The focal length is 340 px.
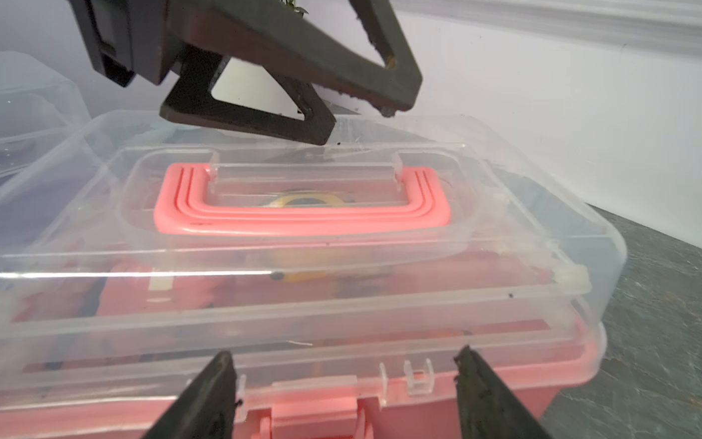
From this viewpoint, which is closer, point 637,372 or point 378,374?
point 378,374

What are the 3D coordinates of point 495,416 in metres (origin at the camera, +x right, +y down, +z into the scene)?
(0.033, 0.042, 0.083)

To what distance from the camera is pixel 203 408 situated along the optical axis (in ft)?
0.266

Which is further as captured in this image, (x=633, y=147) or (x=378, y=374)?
(x=633, y=147)

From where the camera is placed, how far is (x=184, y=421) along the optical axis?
75 millimetres

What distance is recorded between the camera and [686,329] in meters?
0.271

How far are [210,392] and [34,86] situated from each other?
28.0 cm

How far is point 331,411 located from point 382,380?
0.023 meters

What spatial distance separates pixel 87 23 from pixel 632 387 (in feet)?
1.070

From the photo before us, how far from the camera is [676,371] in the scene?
0.242m

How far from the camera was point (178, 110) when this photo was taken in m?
0.114

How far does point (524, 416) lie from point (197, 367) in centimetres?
10.9

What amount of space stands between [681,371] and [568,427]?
0.342ft

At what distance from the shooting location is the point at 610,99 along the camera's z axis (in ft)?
1.260

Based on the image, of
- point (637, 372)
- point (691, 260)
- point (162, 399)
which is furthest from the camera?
point (691, 260)

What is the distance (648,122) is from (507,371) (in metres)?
0.371

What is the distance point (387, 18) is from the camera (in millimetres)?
98

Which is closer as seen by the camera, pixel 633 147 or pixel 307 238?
pixel 307 238

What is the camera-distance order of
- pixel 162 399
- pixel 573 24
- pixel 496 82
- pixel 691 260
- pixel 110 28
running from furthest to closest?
1. pixel 496 82
2. pixel 573 24
3. pixel 691 260
4. pixel 162 399
5. pixel 110 28

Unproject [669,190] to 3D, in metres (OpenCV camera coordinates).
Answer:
(0.349, -0.031, 0.377)

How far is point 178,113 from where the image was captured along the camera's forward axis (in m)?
0.115

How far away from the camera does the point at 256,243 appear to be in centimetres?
13.4

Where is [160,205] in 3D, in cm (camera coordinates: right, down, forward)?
(-7.7, -0.6, 13.3)
